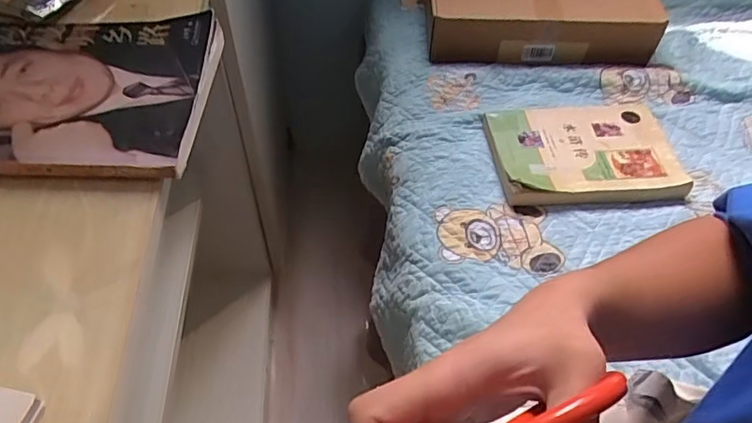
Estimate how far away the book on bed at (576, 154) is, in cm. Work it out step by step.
Endpoints: (493, 159), (674, 151)
Actual size ≈ 25.1 cm
Size in the image = sqrt((674 - 493)^2 + (159 - 151)^2) = 181 px
Focal length ≈ 540 px
Distance from the camera = focal length * actual size / size in the image = 540 * 25.1 / 181 = 74.9 cm
